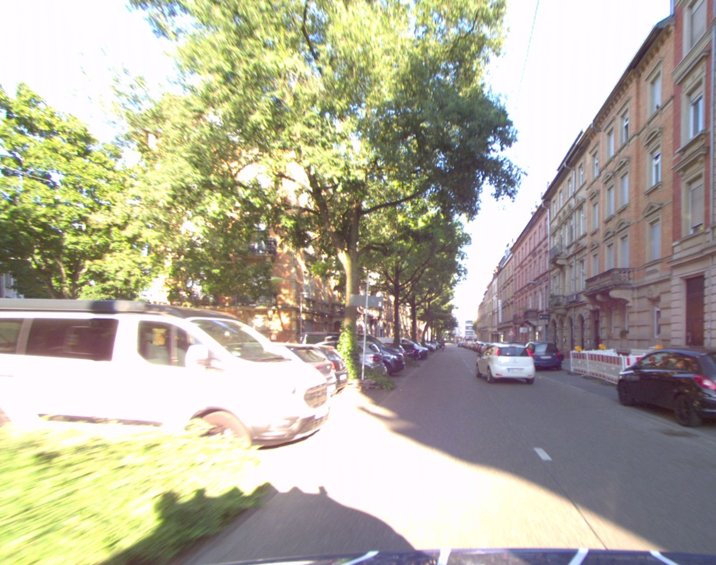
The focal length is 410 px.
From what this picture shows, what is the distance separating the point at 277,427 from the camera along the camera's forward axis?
526cm

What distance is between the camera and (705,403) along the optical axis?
5.68 meters

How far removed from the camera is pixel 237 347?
6237 millimetres

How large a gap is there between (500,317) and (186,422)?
71.4 meters

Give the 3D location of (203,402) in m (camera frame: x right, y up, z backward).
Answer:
(-1.82, -1.50, -5.38)

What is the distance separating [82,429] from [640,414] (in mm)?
10191

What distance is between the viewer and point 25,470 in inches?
125

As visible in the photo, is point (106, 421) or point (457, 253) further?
point (457, 253)

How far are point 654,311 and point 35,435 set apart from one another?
21094mm

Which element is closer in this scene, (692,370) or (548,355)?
(692,370)

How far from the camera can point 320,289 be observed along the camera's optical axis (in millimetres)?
33880

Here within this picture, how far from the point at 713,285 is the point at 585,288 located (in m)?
14.5

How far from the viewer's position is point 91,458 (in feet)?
13.3

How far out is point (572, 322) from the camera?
2998cm

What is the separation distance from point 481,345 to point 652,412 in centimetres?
4759

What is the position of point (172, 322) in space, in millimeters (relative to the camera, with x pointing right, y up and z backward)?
(-2287, -563, -5898)

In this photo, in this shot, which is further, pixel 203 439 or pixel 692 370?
pixel 692 370

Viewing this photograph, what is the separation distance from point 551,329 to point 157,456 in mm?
37561

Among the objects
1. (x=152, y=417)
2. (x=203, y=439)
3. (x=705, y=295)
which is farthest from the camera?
(x=705, y=295)

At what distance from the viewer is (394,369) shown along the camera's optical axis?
1768cm

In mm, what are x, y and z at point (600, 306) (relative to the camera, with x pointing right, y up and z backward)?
(14582, -1265, -22057)

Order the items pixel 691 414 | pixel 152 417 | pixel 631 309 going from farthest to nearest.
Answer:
pixel 631 309 → pixel 691 414 → pixel 152 417

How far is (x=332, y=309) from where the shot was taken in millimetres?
37248
